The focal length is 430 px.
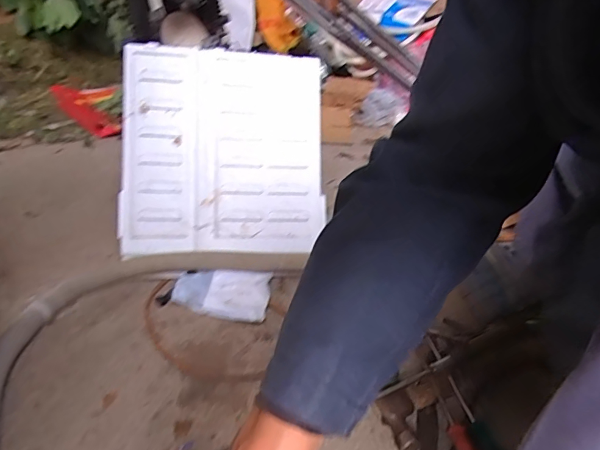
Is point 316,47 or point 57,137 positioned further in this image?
point 316,47

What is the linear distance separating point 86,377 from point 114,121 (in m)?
0.95

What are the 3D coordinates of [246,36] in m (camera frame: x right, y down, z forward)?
(-0.232, -0.809, 1.852)

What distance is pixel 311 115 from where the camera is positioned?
2.621ft

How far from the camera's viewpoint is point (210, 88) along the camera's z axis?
77.4 cm

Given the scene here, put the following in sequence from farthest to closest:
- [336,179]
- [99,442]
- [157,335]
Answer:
[336,179]
[157,335]
[99,442]

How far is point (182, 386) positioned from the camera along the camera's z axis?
584 mm

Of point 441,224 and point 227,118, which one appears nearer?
point 441,224

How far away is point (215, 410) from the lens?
55.8cm

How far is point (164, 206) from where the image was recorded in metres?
0.76

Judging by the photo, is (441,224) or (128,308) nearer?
(441,224)

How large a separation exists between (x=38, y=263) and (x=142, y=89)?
365mm

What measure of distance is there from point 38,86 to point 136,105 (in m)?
0.88

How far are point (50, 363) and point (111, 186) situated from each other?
0.51 metres

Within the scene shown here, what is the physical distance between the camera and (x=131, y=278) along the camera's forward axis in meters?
0.72

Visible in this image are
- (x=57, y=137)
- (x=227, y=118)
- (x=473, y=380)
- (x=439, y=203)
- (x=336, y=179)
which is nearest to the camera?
(x=439, y=203)

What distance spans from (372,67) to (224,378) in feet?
4.60

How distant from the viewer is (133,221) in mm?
740

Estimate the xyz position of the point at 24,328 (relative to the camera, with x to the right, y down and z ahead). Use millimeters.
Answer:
(-394, 147, 608)

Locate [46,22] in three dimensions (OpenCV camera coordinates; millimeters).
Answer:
(-783, -624, 1317)

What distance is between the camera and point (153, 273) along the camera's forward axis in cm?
73.9

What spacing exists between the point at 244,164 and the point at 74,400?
0.46m

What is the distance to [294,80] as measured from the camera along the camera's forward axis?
80.1 centimetres
